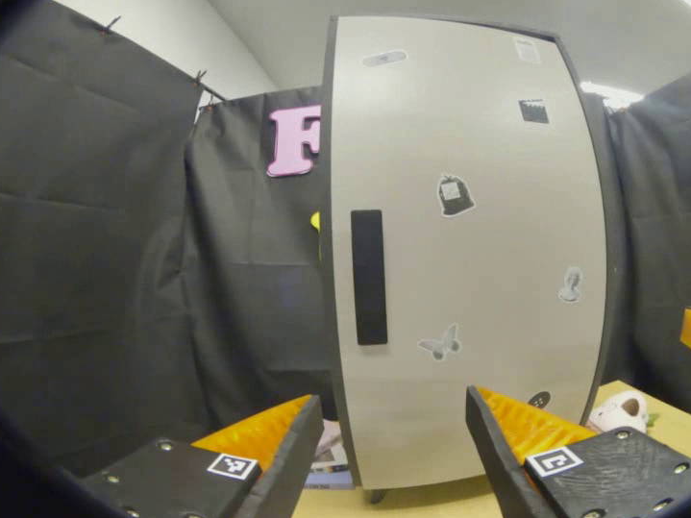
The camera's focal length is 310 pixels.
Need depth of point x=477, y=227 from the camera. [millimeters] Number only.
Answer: 338
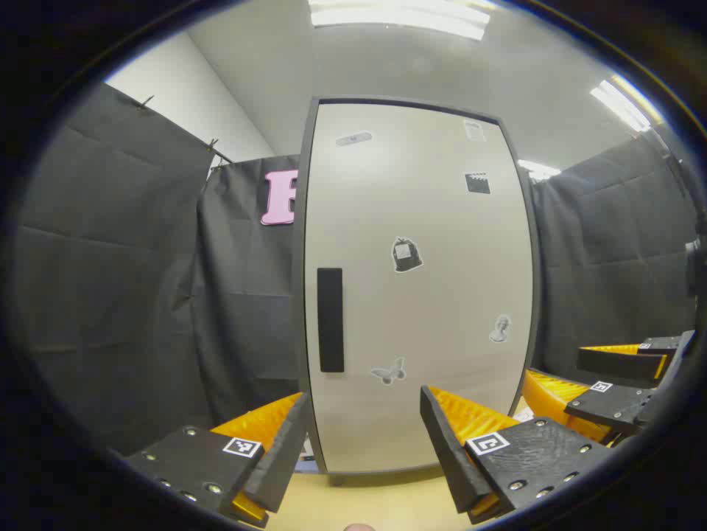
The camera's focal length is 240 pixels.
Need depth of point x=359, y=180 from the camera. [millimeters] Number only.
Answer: 377
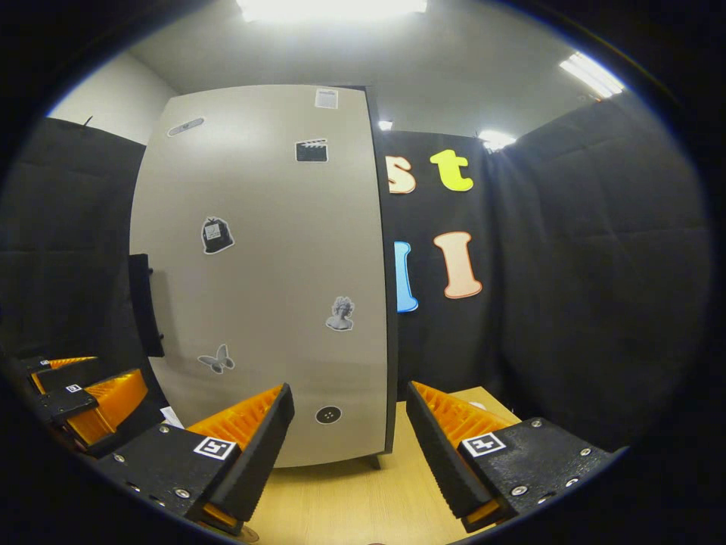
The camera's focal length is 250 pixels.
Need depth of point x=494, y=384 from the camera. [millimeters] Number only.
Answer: 891
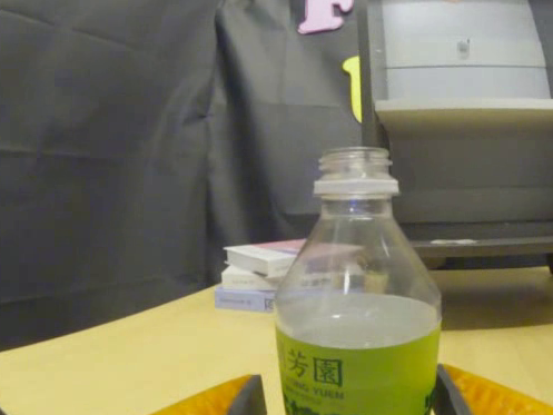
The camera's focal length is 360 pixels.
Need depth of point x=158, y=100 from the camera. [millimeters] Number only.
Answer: 1098
